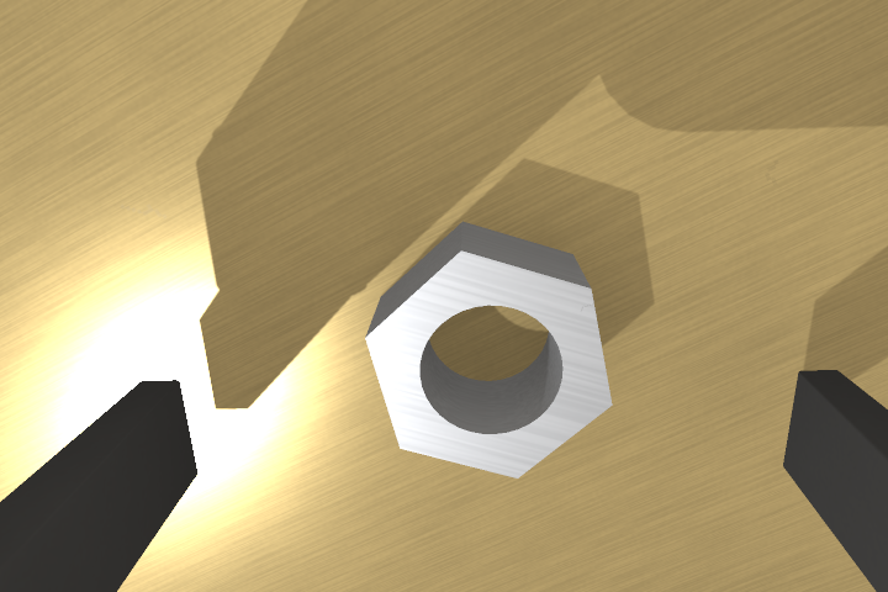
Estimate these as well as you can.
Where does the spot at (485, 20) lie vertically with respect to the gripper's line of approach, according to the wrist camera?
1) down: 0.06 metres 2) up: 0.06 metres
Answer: 2
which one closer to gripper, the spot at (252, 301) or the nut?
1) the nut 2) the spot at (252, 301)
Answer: 1
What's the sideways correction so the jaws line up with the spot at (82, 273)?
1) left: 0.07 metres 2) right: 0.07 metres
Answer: 1
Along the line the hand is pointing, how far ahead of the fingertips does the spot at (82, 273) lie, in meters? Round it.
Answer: 0.01 metres.
